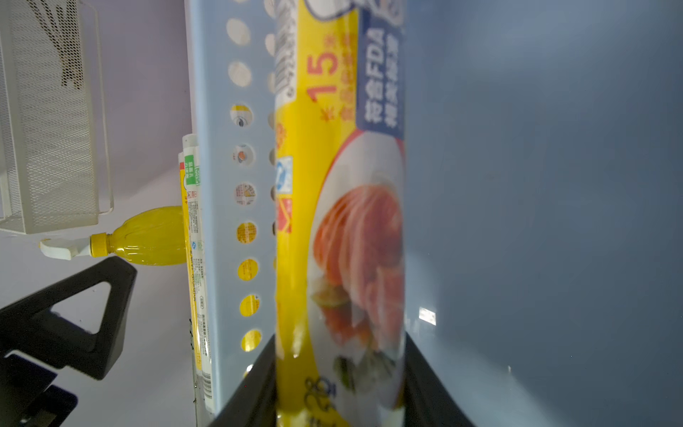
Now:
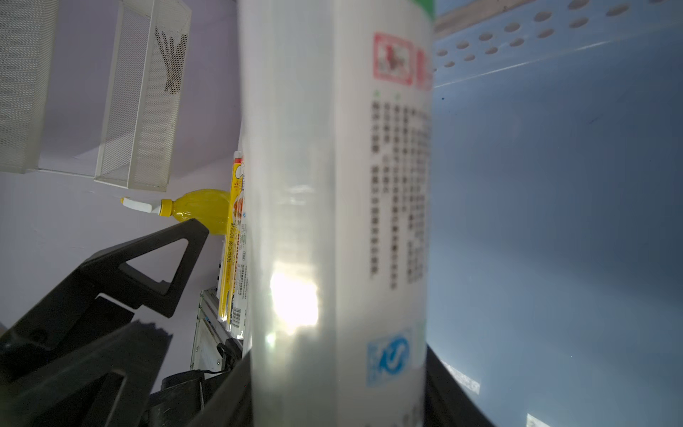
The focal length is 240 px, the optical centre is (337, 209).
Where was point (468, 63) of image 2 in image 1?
out of view
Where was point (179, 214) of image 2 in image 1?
[120, 249]
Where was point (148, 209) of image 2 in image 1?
[66, 255]
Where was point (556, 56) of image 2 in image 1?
out of view
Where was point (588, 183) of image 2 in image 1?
out of view
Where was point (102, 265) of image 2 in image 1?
moved
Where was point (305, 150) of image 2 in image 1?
moved
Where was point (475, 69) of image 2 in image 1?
out of view
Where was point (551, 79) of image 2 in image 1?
out of view
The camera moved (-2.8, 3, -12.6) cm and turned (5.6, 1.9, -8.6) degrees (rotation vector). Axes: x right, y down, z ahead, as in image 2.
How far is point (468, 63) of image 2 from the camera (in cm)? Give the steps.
In image 1: out of view, so can't triangulate
Depth by eye ~ 19.8 cm
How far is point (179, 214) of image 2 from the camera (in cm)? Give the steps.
In image 1: (120, 249)
Lens distortion: small
With the camera's turn undone = (120, 249) rotated by (-5.6, -1.9, 8.6) degrees = (96, 240)
Parallax in x = 96 - 179 = -83 px
Pixels from centre = 96 - 337 = -241 px
Depth = (focal length * move right - pixels from centre * move ahead) / parallax = (240 * (-2.8) - (-241) * (-12.6)) / (-83) = (-672 - 3036.6) / (-83) = -3708.6 / (-83) = 44.7 cm
